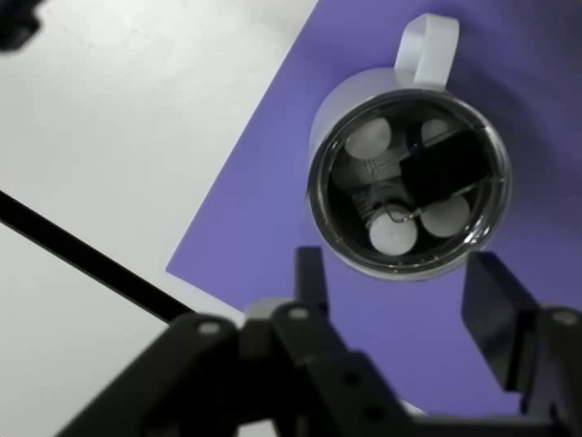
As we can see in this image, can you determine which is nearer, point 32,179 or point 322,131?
point 322,131

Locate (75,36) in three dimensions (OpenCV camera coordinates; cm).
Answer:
(-12.2, -10.2, 33.5)

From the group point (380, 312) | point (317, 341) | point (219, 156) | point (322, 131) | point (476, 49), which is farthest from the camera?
point (380, 312)

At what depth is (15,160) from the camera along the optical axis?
0.36 metres

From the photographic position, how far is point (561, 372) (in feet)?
0.33

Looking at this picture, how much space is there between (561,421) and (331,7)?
27.4 centimetres

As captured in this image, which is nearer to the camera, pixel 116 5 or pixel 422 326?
pixel 116 5

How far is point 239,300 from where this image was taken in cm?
38.8

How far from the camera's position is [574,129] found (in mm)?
341

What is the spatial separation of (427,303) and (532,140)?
0.12 m

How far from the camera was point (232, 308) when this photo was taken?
1.282 ft

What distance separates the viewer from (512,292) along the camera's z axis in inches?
5.49

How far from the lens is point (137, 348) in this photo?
40.5cm

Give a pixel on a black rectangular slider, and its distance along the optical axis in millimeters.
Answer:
[446,167], 261 millimeters

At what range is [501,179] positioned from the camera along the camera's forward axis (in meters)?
0.25

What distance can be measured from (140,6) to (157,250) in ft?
0.48

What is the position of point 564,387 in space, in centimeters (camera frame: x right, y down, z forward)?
(4.4, 2.7, 9.6)

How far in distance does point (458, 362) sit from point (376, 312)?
0.220 ft
